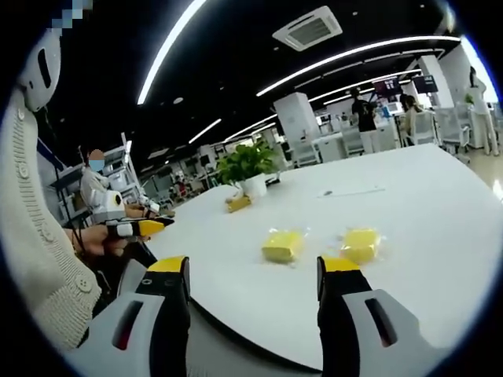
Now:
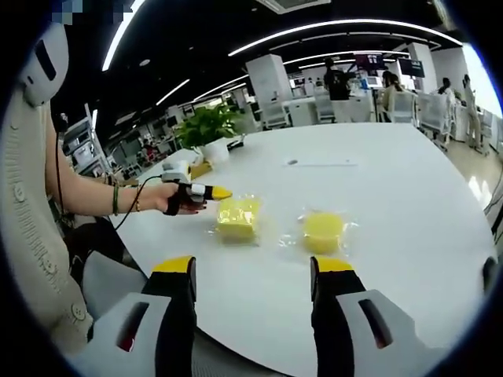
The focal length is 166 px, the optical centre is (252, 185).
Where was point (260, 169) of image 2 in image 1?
[298, 201]
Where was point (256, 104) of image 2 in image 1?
[286, 143]
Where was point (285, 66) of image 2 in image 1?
[311, 103]
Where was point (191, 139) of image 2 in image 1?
[232, 174]
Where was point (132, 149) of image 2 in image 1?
[164, 184]
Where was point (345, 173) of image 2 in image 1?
[375, 197]
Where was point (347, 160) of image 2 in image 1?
[376, 186]
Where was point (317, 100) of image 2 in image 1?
[344, 135]
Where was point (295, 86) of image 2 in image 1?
[321, 123]
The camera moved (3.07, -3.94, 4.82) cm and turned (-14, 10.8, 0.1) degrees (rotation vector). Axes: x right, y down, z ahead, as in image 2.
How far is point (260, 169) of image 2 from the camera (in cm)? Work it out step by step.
Match in image 1: (298, 201)
Lens distortion: small
Corrected for the turn = (298, 201) rotated by (14, -10.8, -0.1) degrees = (266, 160)
Parallax in y = 160 - 169 = -9 px, too small to triangulate
Depth by eye ~ 67.2 cm
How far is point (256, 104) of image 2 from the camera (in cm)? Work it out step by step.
Match in image 1: (286, 143)
Lens distortion: too large to triangulate
Depth by eye ~ 524.4 cm
